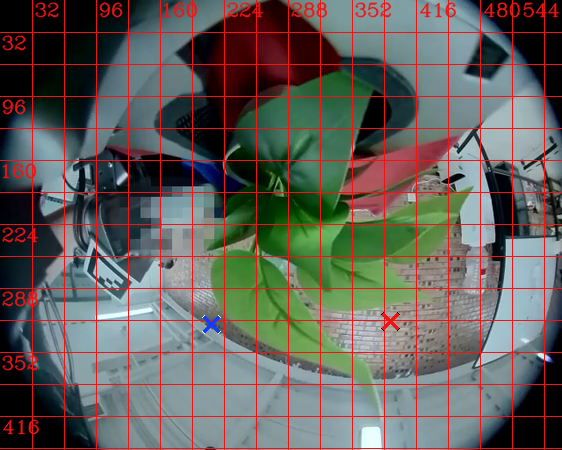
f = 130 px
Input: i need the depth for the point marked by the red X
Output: Looking through the camera, the point marked by the red X is about 1.04 metres away.
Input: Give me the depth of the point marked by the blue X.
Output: Seen from the camera, the point marked by the blue X lies at a depth of 2.08 metres.
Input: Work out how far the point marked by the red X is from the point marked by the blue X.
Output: The real-world distance between the point marked by the red X and the point marked by the blue X is approximately 2.87 metres.
